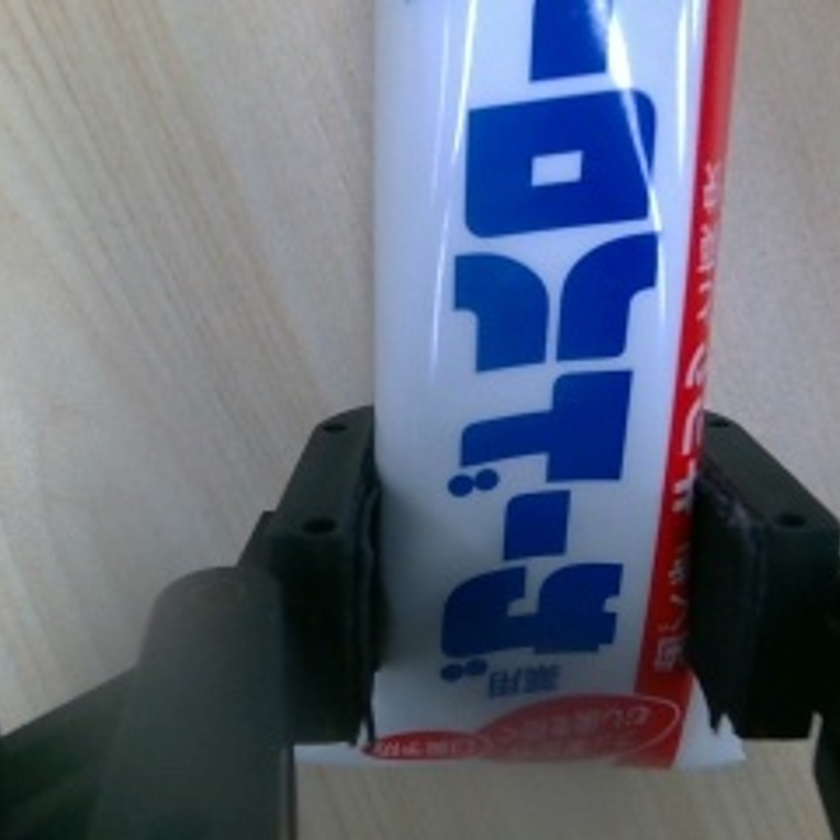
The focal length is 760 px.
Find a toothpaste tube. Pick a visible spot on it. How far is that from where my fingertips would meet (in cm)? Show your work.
Where the fingertips would meet: at (510, 463), depth ≈ 11.2 cm
Toothpaste tube: at (551, 117), depth ≈ 6.5 cm
Forward = object depth − fingertip depth = 6.5 − 11.2 = -4.7 cm
Right of the fingertips ≈ 0.0 cm
Down from the fingertips ≈ -3.2 cm
Straight-line distance = √(forward² + right² + down²) = √((-4.7)² + 0.0² + (-3.2)²) = 5.7 cm
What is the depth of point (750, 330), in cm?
10.9
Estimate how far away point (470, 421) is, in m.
0.072
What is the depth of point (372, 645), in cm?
7.6
